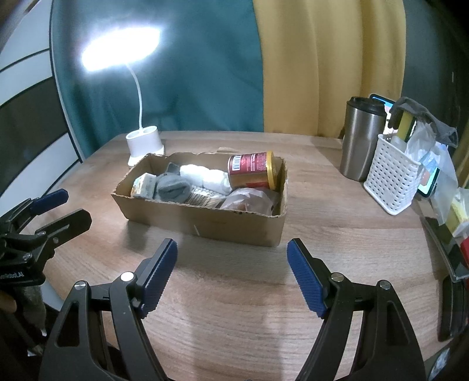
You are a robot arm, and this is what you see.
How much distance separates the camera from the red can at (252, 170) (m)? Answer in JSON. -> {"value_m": 0.235}
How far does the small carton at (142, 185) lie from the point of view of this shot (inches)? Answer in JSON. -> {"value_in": 9.7}
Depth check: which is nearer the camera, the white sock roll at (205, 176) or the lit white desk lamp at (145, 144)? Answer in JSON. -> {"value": "white sock roll"}
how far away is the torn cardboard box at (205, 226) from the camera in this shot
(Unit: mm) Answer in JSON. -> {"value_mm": 224}
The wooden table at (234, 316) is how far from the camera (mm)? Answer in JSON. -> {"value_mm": 164}
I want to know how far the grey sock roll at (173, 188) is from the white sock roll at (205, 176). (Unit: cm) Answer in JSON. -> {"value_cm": 5.2}
